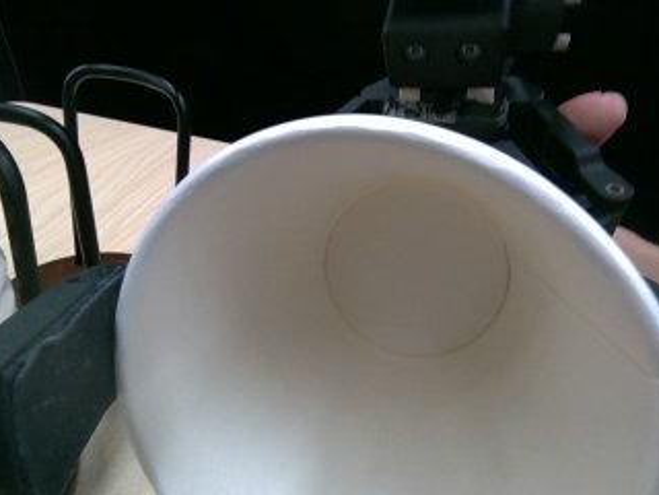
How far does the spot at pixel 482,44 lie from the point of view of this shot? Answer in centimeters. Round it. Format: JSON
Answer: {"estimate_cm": 16}
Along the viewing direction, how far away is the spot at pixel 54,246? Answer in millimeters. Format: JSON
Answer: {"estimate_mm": 297}
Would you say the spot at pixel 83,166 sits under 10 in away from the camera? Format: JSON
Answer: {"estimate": true}
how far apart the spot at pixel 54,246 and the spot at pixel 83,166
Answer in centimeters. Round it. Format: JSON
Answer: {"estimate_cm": 18}
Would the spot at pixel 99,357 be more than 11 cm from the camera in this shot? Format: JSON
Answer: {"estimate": false}
